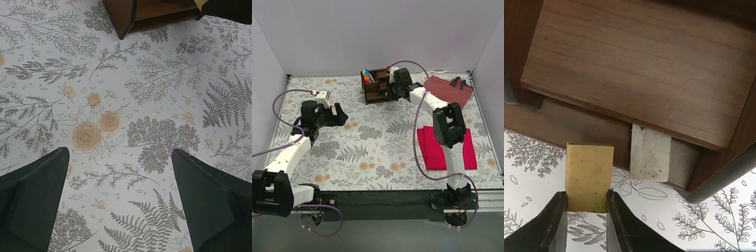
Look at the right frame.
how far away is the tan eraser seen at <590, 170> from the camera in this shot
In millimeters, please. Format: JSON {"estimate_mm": 141}
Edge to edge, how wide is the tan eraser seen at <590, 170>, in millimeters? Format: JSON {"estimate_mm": 21}
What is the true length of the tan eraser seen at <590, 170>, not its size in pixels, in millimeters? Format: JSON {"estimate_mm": 32}
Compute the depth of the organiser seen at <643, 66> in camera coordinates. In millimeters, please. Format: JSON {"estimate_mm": 124}
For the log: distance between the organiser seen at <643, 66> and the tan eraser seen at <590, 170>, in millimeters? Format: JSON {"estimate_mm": 52}
